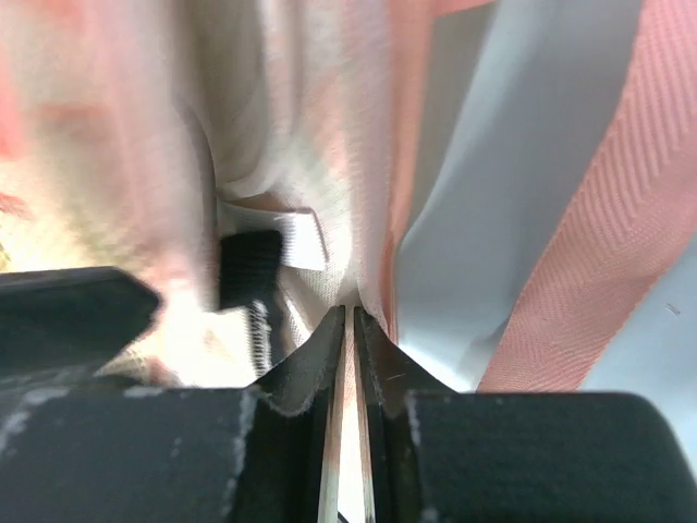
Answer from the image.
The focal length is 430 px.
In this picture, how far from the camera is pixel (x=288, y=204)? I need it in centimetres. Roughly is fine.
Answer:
12 cm
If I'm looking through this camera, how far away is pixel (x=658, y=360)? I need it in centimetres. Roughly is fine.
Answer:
9 cm
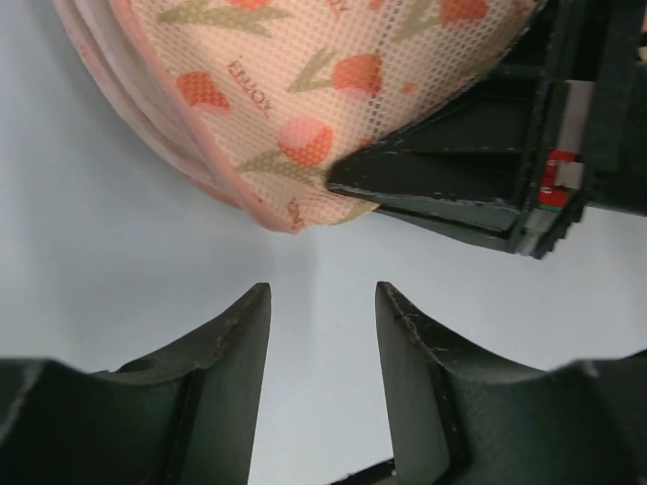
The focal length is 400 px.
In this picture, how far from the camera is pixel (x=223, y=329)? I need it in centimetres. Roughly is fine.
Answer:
10 cm
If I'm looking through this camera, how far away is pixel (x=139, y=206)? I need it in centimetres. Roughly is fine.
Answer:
17 cm
